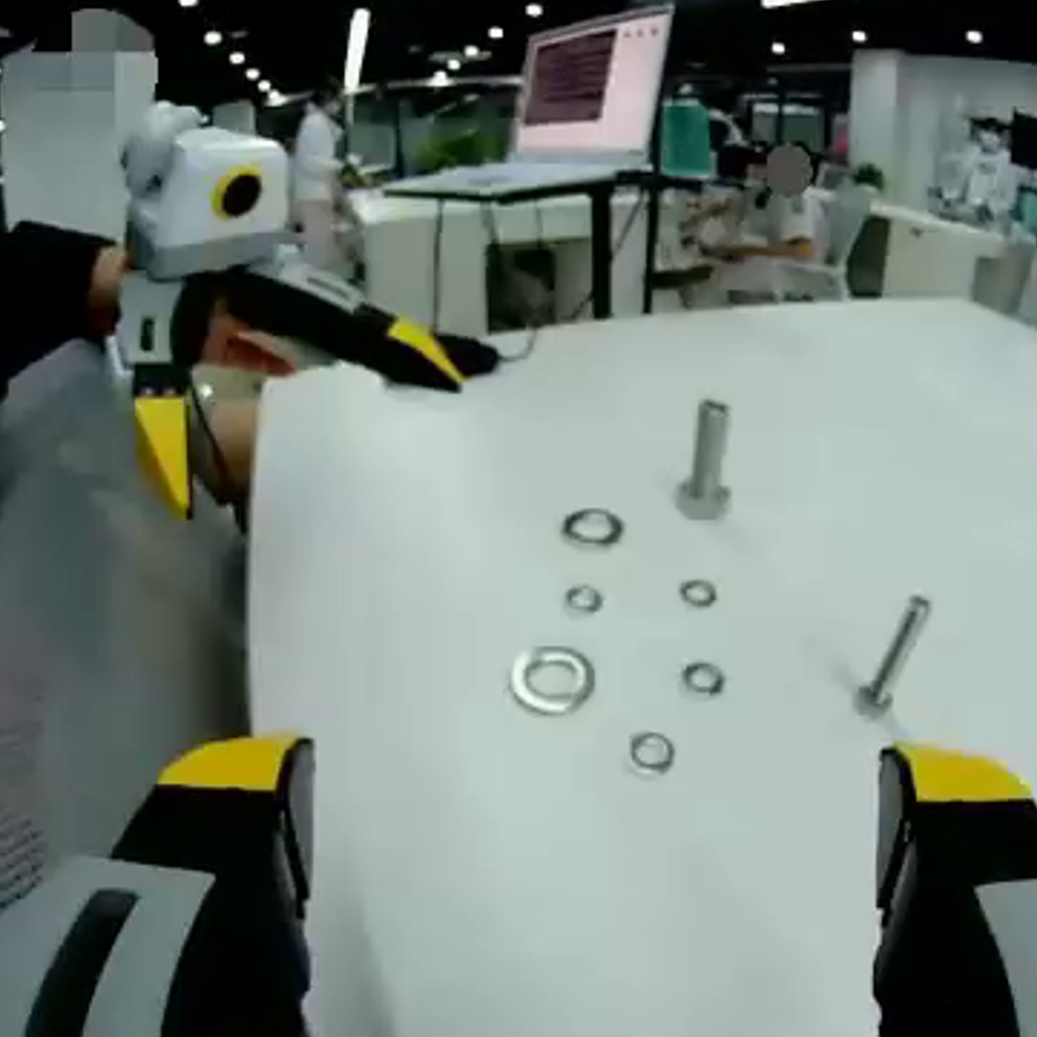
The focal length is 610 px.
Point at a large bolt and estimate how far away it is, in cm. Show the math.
Position in the image: (699, 495)
Edges: (702, 403), (702, 518)
Span in the image = 518 - 403 = 115 px
Physical span ~ 6.8 cm
Depth = focal length * physical span / span in the image = 610 * 6.8 / 115 = 36.1 cm
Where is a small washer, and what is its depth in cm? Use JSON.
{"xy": [590, 529], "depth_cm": 34.8}
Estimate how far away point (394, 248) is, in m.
1.959
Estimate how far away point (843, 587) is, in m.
0.311
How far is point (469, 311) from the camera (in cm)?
207.5
